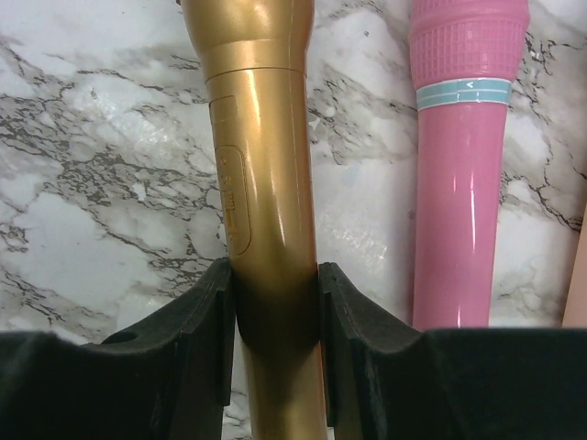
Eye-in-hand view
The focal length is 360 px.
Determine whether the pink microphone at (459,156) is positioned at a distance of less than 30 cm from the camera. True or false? True.
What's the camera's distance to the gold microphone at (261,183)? 11.6 cm.
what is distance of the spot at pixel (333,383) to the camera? 10.3 cm.
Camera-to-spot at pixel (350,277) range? 17.8 cm.
